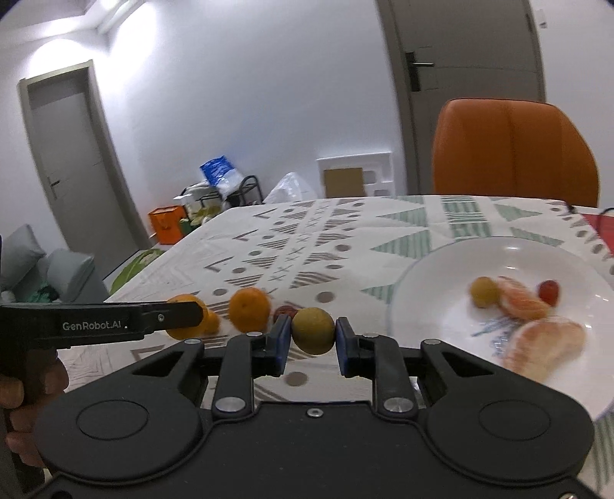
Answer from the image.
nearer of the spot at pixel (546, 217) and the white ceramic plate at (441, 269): the white ceramic plate at (441, 269)
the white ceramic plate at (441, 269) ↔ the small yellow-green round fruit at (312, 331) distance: 166 millimeters
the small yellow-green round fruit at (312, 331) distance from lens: 121 millimeters
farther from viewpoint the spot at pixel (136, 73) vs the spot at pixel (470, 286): the spot at pixel (136, 73)
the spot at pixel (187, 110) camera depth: 1826 millimeters
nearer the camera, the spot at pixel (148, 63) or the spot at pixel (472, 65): the spot at pixel (472, 65)
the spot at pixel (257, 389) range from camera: 205 millimeters
